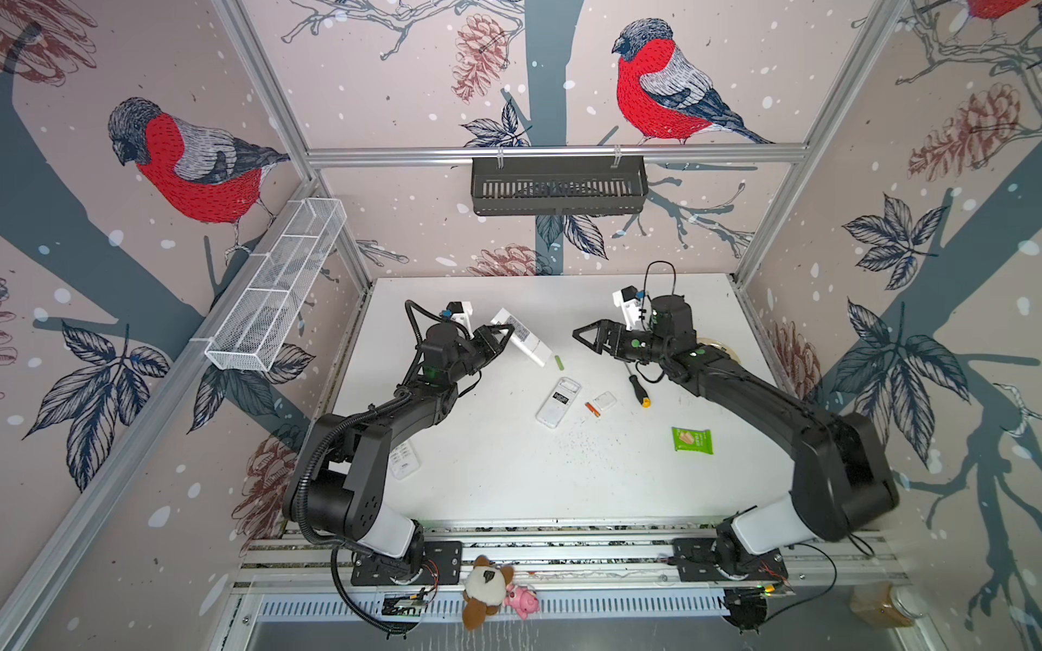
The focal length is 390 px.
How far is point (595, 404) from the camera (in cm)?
95.6
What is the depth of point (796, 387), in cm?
102.3
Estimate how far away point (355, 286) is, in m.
1.240
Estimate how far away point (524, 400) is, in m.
0.969
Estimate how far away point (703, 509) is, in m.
0.814
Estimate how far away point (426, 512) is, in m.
0.808
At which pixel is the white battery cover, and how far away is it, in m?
(605, 400), 0.960 m
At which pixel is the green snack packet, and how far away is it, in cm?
(684, 440), 88.9 cm
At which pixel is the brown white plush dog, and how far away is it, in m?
(486, 584), 0.691 m
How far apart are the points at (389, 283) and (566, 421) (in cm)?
70.5
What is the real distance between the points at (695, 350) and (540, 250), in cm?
64.2
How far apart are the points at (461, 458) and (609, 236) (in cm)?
73.2
